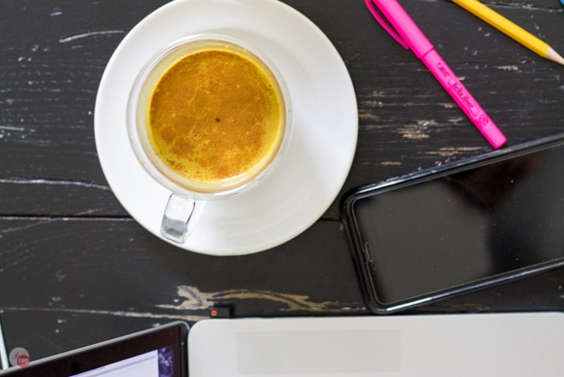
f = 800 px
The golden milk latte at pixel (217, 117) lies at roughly 47.5 centimetres from the camera.
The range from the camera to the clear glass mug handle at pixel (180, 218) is 45.5 centimetres.
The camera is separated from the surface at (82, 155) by 51.0 centimetres.
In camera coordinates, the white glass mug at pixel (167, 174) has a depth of 47.4 centimetres.
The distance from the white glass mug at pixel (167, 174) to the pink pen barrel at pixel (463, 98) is 19.0 centimetres.
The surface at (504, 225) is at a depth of 50.5 centimetres.
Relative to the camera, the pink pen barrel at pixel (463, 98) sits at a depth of 50.0 centimetres.
